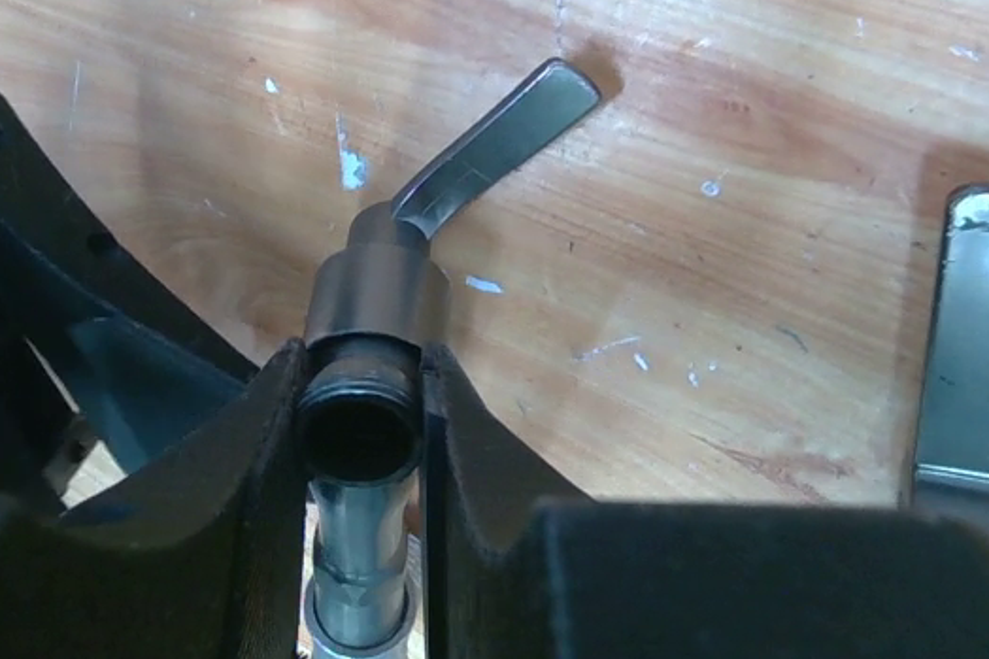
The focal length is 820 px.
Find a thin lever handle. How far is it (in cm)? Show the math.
Pixel: (497, 144)
Opposite edges: (412, 224), (582, 74)
Size in pixels = sqrt((582 - 412)**2 + (224 - 74)**2) = 227 px
Physical size ~ 4.9 cm
Depth = focal length * physical size / size in pixels = 820 * 4.9 / 227 = 17.7 cm
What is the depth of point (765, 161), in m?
0.148
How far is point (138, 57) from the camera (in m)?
0.215
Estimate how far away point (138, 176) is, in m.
0.229
